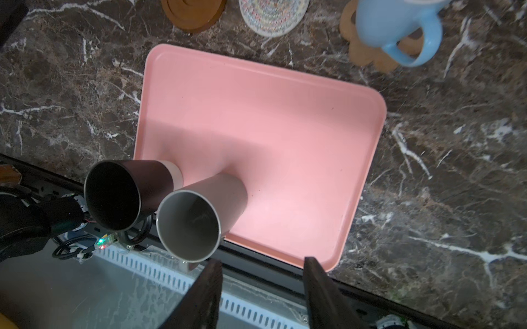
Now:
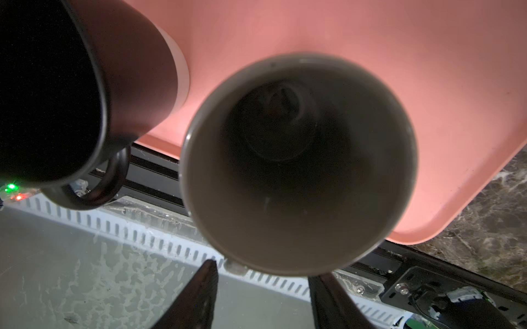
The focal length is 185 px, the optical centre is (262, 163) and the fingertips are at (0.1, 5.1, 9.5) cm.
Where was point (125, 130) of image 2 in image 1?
[150, 207]
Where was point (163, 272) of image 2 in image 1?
[169, 302]
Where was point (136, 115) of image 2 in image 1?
[155, 200]
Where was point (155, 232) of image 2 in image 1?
[165, 269]
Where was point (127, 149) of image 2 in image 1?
[151, 215]
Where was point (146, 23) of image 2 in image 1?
[158, 164]
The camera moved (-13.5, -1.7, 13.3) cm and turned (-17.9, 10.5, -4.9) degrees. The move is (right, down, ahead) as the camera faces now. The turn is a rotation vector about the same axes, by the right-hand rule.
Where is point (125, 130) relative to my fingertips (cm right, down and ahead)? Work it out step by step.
In image 1: (150, 207)
Lens distortion: small, but non-square pixels can throw off triangulation
Depth by eye ≈ 8.4 cm
Right of the camera = (x - centre x) · depth / focal length = (125 - 262) · 8.4 / 185 = -6.2 cm
Down from the camera = (y - centre y) · depth / focal length = (130 - 163) · 8.4 / 185 = -1.5 cm
Offset = (right, down, depth) - fingertips = (-6.2, -1.5, 8.4) - (0.1, 5.1, 9.5) = (-6.3, -6.6, -1.1) cm
Would the fingertips close on that exact spot? no
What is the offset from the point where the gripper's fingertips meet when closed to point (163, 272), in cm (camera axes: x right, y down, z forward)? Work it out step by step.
In image 1: (169, 302)
Lens distortion: small, but non-square pixels can throw off triangulation
Depth by eye ≈ 24.7 cm
Right of the camera ≈ -13.3 cm
Down from the camera ≈ 13.7 cm
Offset = (right, down, depth) - fingertips = (-13.3, 13.7, 24.7) - (0.1, 5.1, 9.5) = (-13.4, 8.6, 15.2) cm
Would the fingertips close on that exact spot? no
